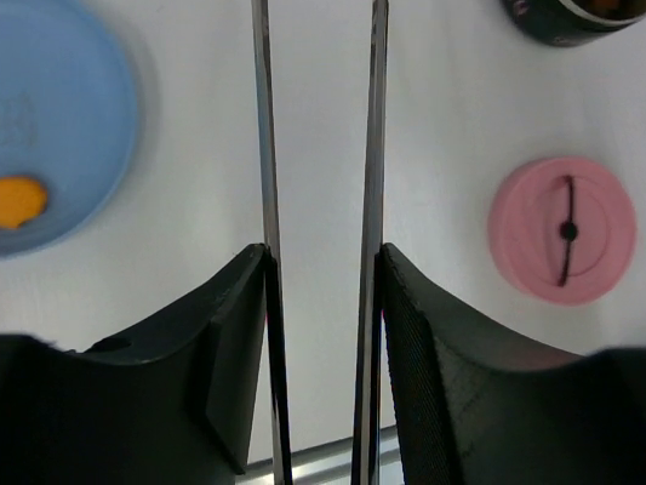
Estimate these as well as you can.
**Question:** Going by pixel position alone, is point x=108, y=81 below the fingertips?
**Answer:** no

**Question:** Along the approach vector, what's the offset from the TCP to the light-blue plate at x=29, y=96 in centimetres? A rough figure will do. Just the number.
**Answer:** 19

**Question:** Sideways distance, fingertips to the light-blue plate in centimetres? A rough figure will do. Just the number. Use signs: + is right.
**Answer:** -21

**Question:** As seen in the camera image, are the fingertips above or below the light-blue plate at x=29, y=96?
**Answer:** below

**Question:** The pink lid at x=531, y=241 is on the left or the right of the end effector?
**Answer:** right

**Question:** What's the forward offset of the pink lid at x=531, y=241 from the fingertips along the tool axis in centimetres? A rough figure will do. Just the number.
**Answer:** 14

